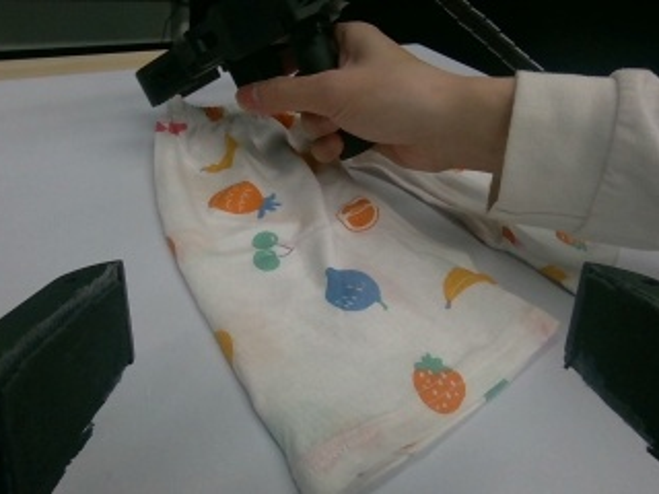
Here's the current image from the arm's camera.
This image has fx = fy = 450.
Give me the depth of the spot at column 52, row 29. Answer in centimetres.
That's 148.0 cm.
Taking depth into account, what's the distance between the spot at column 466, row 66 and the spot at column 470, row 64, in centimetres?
I get 7.2 cm.
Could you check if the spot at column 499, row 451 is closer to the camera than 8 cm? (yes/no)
no
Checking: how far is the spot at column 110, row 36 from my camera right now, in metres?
About 1.631 m from the camera.
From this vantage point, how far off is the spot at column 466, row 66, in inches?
Its depth is about 24.7 in.
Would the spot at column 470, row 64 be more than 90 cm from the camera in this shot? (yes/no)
no
